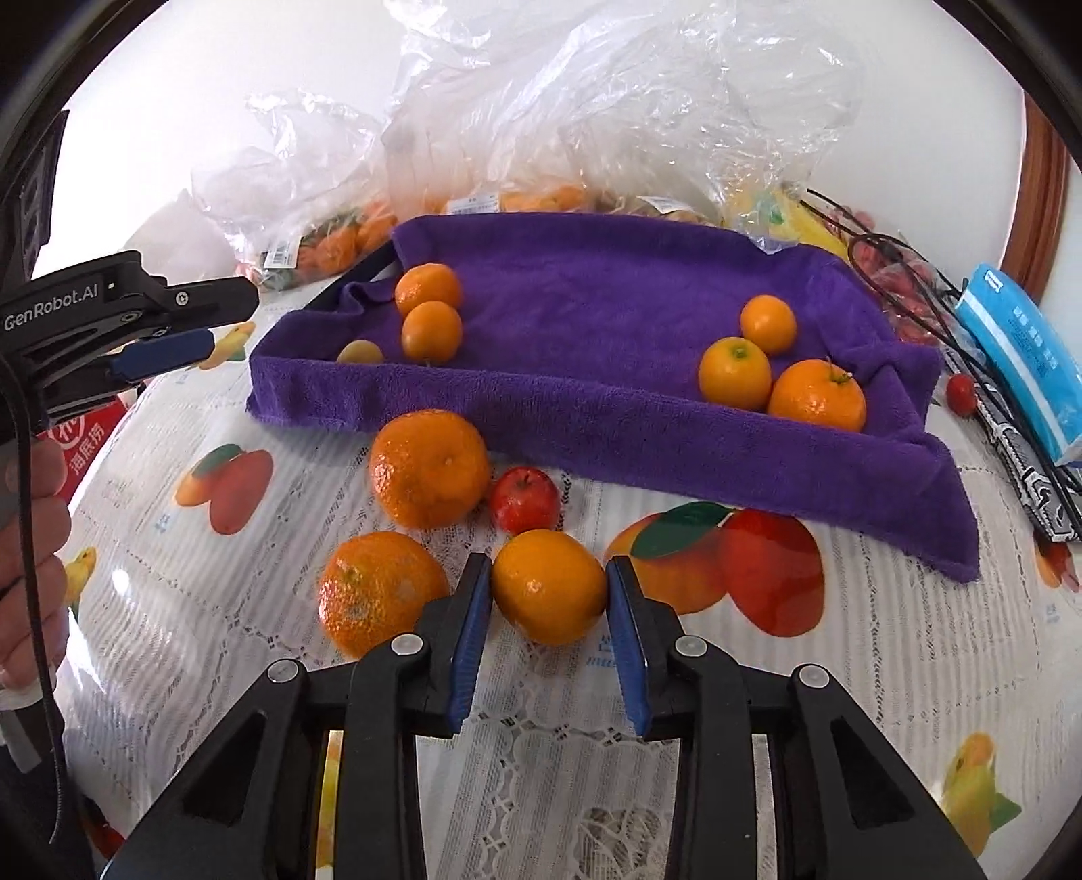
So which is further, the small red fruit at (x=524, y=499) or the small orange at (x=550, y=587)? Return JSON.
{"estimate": "small red fruit"}
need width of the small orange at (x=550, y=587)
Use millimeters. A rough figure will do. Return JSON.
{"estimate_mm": 32}
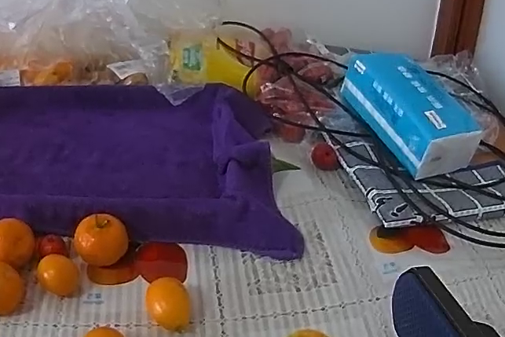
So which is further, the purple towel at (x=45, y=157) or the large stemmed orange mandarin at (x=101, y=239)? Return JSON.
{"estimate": "purple towel"}
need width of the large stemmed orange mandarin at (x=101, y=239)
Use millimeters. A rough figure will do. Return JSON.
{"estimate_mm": 44}
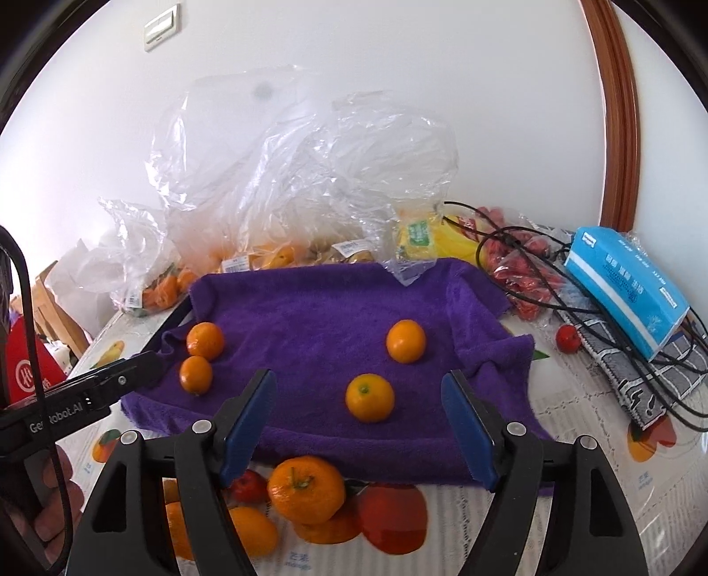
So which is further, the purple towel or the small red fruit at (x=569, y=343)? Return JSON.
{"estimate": "purple towel"}
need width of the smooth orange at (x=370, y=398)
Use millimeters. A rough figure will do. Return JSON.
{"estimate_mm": 32}
